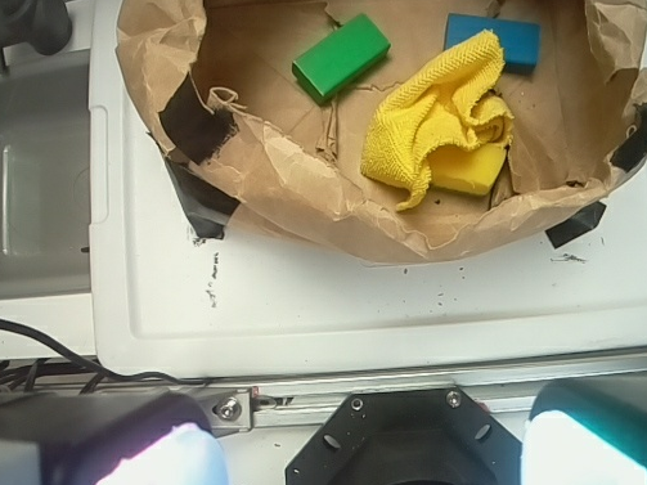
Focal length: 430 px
Would the gripper, opening to 0.02 m, be wide enough for the green block at pixel [355, 45]? True or false?
False
What horizontal direction, left or right, takes the blue rectangular block at pixel [519, 35] to the green block at pixel [355, 45] in this picture?
left
